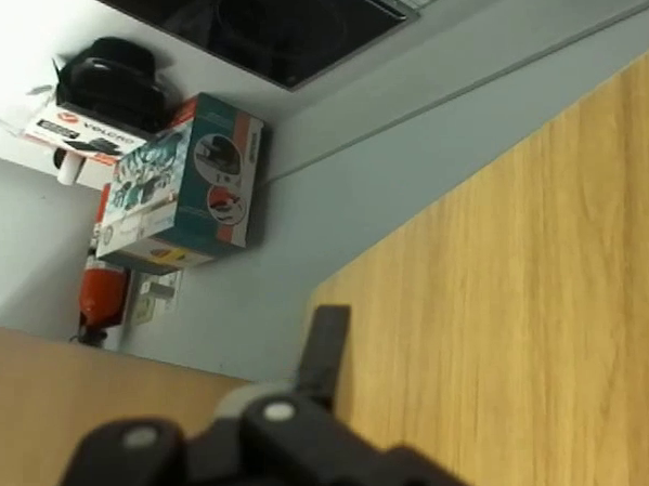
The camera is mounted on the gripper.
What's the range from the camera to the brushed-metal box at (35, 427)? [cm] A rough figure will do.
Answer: Around 44 centimetres.
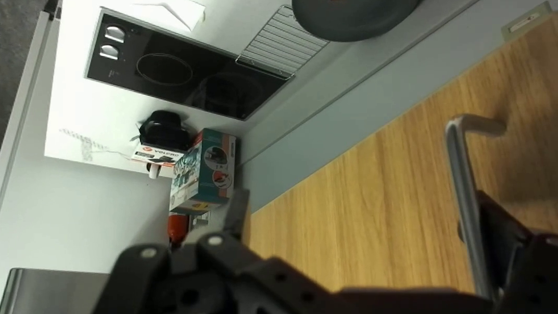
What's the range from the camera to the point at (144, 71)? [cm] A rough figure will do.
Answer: Around 102 centimetres.
